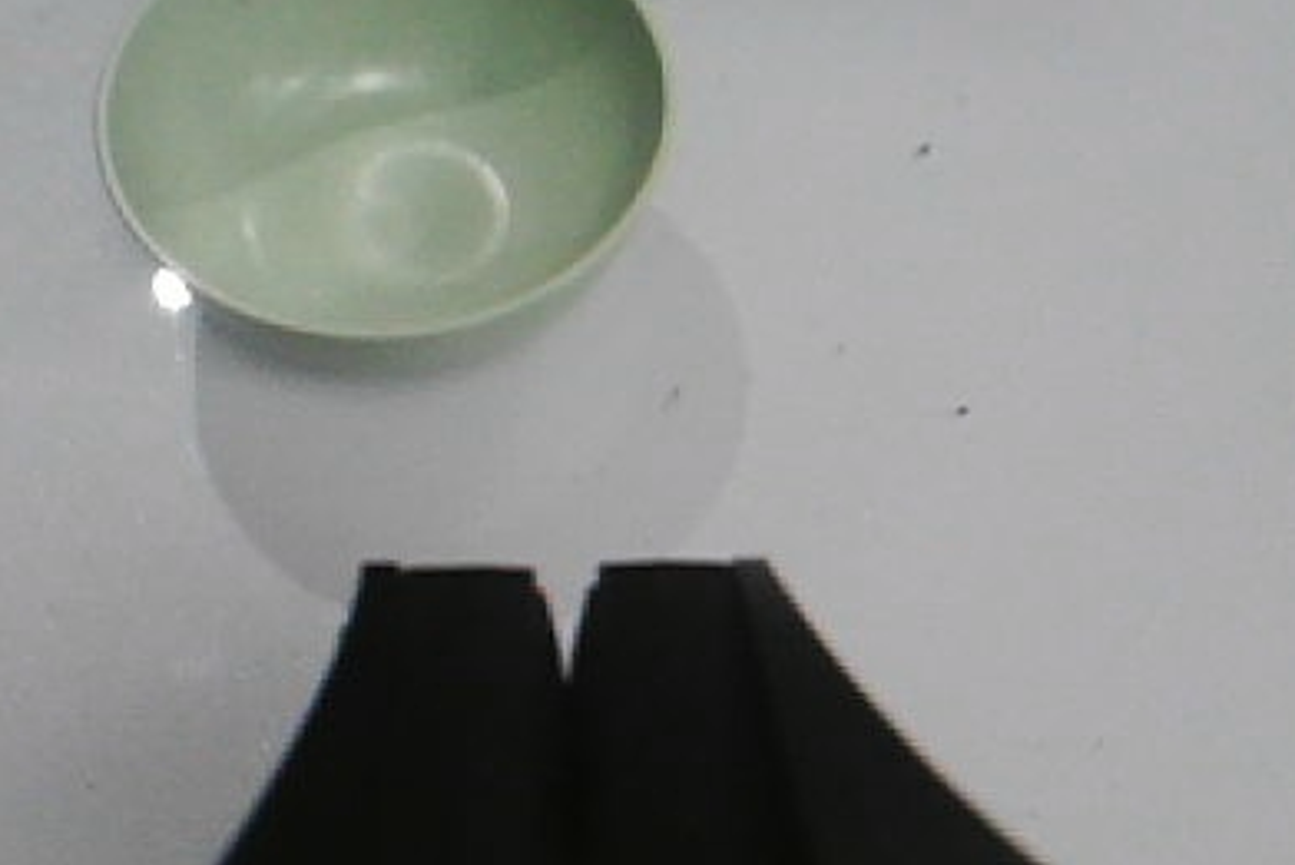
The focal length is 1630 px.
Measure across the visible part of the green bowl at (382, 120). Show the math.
Actual size ≈ 13.6 cm
Opposite edges: (101, 117), (667, 117)
Size in pixels = 667 − 101 = 566 px
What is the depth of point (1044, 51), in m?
0.469
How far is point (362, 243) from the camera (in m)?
0.432
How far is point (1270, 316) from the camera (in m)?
0.420
